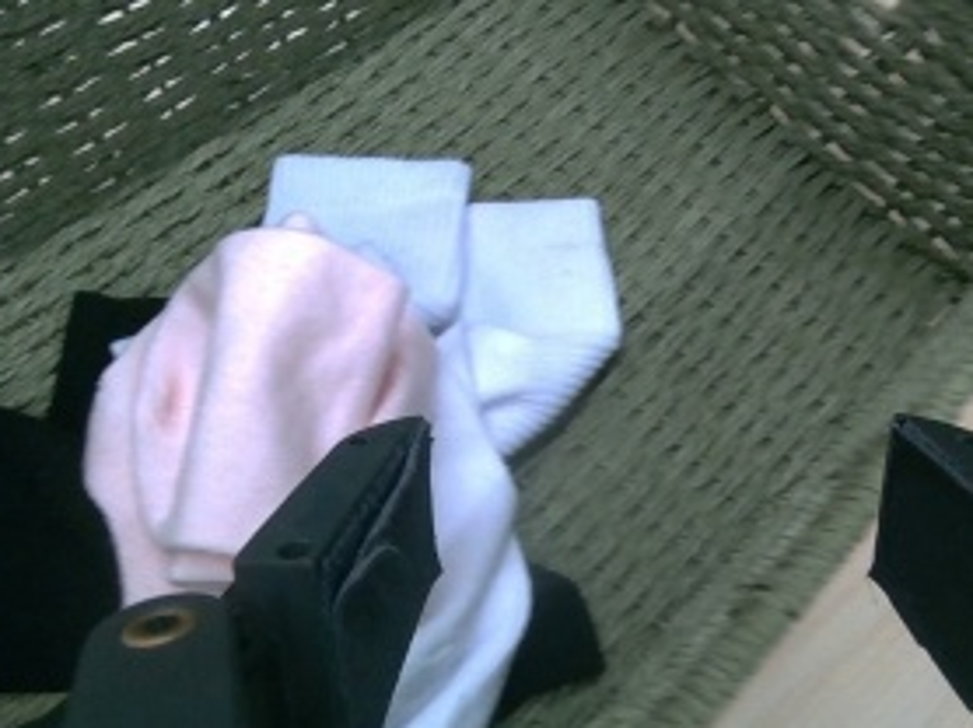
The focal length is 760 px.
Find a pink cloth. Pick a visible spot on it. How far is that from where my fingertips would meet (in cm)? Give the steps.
Where the fingertips would meet: at (649, 470), depth ~ 11.4 cm
Pink cloth: at (281, 358), depth ~ 17.5 cm
Forward = object depth - fingertip depth = 17.5 - 11.4 = 6.1 cm
Right of the fingertips ~ -8.0 cm
Down from the fingertips ~ -2.2 cm
Distance = sqrt(forward**2 + right**2 + down**2) = sqrt(6.1**2 + (-8.0)**2 + (-2.2)**2) = 10.3 cm
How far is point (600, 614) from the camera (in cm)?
23.8
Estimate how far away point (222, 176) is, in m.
0.272
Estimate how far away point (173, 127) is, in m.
0.270
